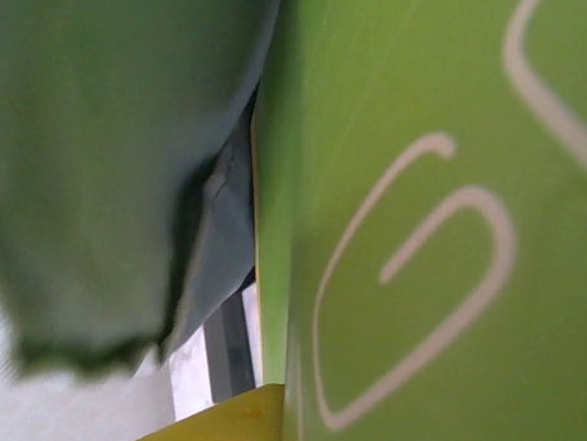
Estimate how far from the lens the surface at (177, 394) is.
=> 769 mm.
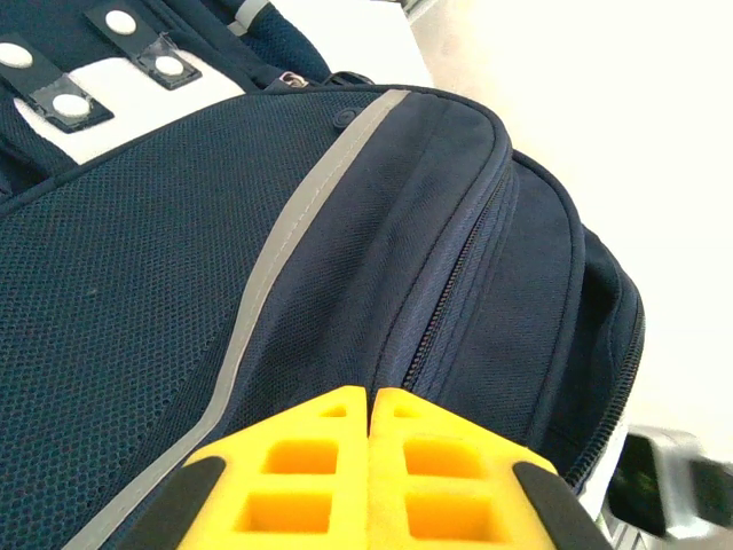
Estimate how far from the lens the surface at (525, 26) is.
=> 502 mm.
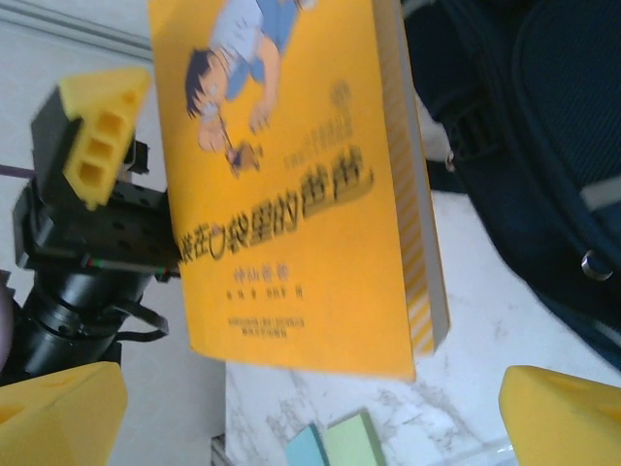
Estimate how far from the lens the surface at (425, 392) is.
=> 311 mm.
